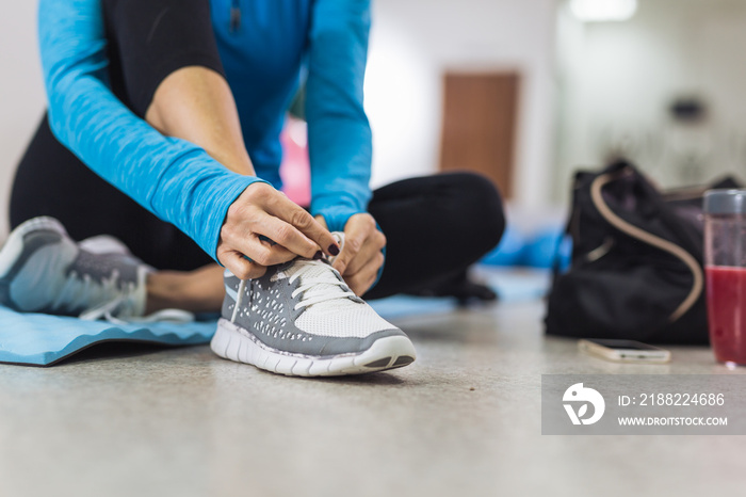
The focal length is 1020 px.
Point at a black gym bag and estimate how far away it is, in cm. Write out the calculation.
Pixel: (632, 261)
Endpoints: (626, 338), (638, 172)
Apparent span = sqrt((638 - 626)**2 + (338 - 172)**2) = 166 px
True span ~ 25.5 cm
Distance = focal length * true span / apparent span = 1020 * 25.5 / 166 = 156.7 cm
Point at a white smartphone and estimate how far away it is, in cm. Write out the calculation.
Pixel: (625, 351)
Endpoints: (578, 345), (670, 356)
Apparent span = sqrt((670 - 578)**2 + (356 - 345)**2) = 93 px
True span ~ 12.4 cm
Distance = focal length * true span / apparent span = 1020 * 12.4 / 93 = 136.0 cm
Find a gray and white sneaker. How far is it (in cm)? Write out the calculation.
Pixel: (305, 325)
Endpoints: (224, 308), (414, 347)
Apparent span = sqrt((414 - 224)**2 + (347 - 308)**2) = 194 px
True span ~ 21.1 cm
Distance = focal length * true span / apparent span = 1020 * 21.1 / 194 = 110.9 cm
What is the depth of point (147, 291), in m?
1.394
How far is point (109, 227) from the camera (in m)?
1.469
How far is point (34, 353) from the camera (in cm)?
112.4
